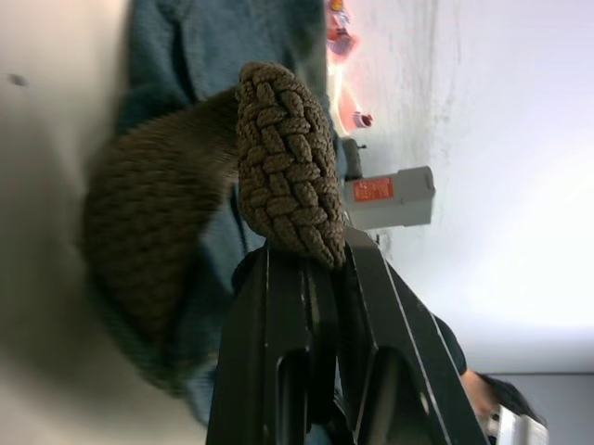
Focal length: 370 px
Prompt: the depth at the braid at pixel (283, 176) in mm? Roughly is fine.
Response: 71

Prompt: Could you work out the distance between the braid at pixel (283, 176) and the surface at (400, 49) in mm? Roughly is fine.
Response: 685

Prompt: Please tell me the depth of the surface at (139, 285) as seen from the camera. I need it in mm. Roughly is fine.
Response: 88

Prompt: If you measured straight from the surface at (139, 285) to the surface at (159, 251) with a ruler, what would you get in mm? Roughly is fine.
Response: 9

